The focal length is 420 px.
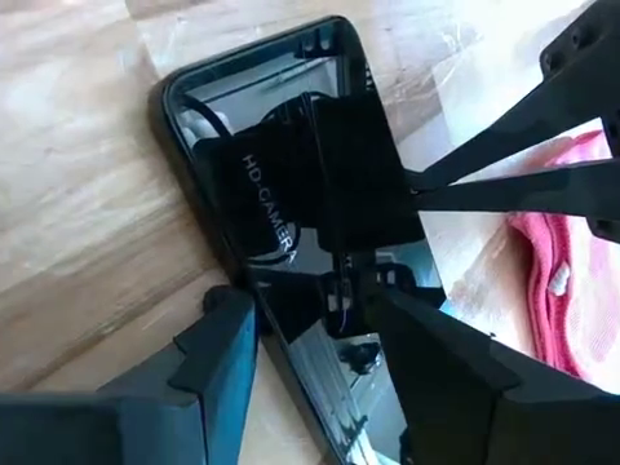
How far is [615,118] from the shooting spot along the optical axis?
4.54 inches

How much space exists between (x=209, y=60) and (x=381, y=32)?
0.245 feet

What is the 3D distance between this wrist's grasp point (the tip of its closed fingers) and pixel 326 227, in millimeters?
21

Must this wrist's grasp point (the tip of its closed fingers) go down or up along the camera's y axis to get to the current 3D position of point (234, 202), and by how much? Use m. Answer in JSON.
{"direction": "up", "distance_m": 0.027}

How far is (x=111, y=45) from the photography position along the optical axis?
0.084m

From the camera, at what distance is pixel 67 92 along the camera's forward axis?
7.9 centimetres

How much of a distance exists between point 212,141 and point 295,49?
3.5cm

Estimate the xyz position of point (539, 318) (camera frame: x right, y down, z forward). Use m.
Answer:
(0.121, 0.046, 0.228)

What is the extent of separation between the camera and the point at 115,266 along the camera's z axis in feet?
0.278

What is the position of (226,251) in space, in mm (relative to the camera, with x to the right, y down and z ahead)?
(-20, 4, 97)

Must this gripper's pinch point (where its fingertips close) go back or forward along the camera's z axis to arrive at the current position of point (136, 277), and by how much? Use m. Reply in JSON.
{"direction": "back", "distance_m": 0.023}

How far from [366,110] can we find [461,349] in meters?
0.073

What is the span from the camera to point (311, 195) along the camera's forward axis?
0.109m

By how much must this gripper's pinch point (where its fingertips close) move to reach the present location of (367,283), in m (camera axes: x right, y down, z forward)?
(0.013, -0.006, 0.010)

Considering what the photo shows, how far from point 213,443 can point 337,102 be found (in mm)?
88

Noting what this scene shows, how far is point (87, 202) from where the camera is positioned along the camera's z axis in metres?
0.081

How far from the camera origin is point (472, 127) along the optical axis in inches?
7.27

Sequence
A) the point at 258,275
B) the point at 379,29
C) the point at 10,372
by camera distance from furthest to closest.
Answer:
the point at 379,29, the point at 258,275, the point at 10,372

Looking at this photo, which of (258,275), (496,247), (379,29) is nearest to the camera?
(258,275)

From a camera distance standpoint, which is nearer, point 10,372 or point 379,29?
point 10,372

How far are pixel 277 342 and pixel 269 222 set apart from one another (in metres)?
0.030

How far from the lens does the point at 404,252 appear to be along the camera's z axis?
128mm

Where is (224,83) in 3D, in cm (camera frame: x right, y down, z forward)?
(-2.0, -3.5, 9.6)

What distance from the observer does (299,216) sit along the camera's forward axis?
107mm

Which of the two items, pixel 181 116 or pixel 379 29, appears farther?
pixel 379 29

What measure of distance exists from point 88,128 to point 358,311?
3.21 inches

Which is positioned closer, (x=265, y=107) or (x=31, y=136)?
(x=31, y=136)
